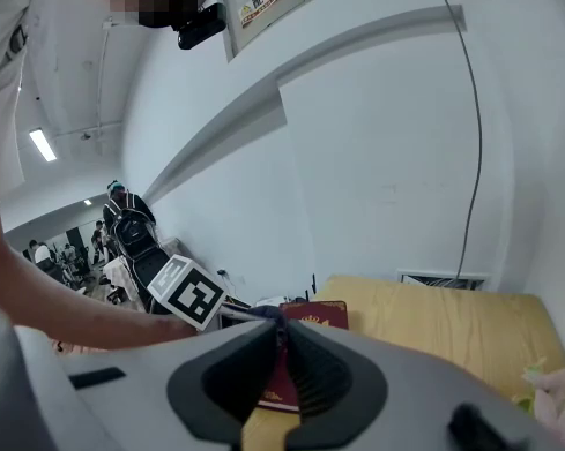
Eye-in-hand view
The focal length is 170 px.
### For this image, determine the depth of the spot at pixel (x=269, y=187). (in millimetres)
Looks like 896 mm.

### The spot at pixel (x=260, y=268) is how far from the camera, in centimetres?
It's roughly 119.9 cm from the lens.

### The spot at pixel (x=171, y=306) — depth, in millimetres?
166 mm or so.

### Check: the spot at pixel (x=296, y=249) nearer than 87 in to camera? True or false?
true

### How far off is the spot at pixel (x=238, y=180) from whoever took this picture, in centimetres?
It's roughly 102.4 cm from the lens.

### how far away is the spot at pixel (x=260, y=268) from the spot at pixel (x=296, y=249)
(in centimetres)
I get 39.2 cm.

